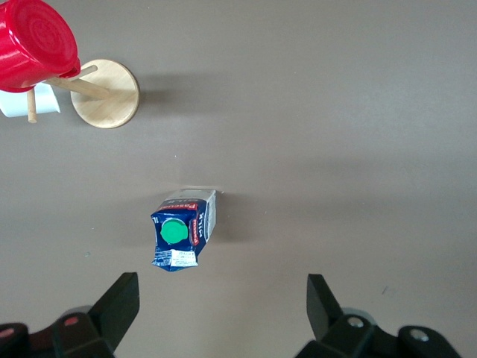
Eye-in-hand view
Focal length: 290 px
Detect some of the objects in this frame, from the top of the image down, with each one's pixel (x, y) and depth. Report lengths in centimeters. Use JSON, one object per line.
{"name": "red mug", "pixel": [37, 45], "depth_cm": 25.6}
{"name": "wooden mug holder", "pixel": [105, 94], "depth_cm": 52.1}
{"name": "light blue cup", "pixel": [12, 104], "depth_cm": 38.1}
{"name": "blue milk carton", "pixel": [185, 222], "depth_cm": 38.3}

